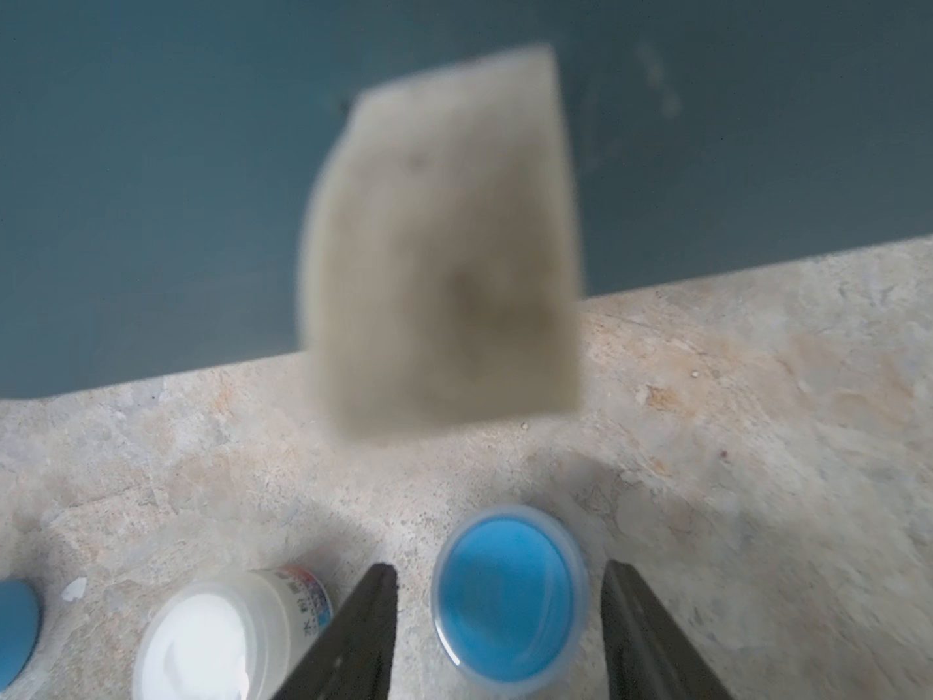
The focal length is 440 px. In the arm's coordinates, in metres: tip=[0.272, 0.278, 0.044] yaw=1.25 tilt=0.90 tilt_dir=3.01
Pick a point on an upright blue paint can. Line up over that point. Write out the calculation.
Upright blue paint can: pixel (509, 602)
Spot straight below the gripper: (505, 575)
Gap right in the picture ≈ 0.001 m
Gap up in the picture ≈ -0.004 m
Picture right, in the arm's axes = (cos(yaw), sin(yaw)) = (cos(1.25), sin(1.25)) = (0.315, 0.949)
Picture up, in the arm's axes = (-sin(yaw), cos(yaw)) = (-0.949, 0.315)
Move = gap right × picture right + gap up × picture up = 0.001 × (0.315, 0.949) + (-0.004) × (-0.949, 0.315) = (0.004, 0.000) m
Goal = tip + move = (0.272, 0.278) + (0.004, 0.000) = (0.276, 0.278) m
Distance to move = √(0.004² + 0.000²) = 0.004 m
Lined up before moving (within 0.02 m)? 0.004 < 0.02, so yes
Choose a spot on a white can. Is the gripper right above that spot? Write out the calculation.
White can: pixel (210, 643)
Spot straight below the gripper: (505, 575)
Gap right in the picture ≈ -0.069 m
Gap up in the picture ≈ -0.014 m
Picture right, in the arm's axes = (cos(yaw), sin(yaw)) = (cos(1.25), sin(1.25)) = (0.315, 0.949)
Picture up, in the arm's axes = (-sin(yaw), cos(yaw)) = (-0.949, 0.315)
Move = gap right × picture right + gap up × picture up = -0.069 × (0.315, 0.949) + (-0.014) × (-0.949, 0.315) = (-0.008, -0.070) m
Goal = tip + move = (0.272, 0.278) + (-0.008, -0.070) = (0.264, 0.208) m
Distance to move = √((-0.008)² + (-0.070)²) = 0.070 m
Lined up (within 0.02 m)? 0.070 ≥ 0.02, so no
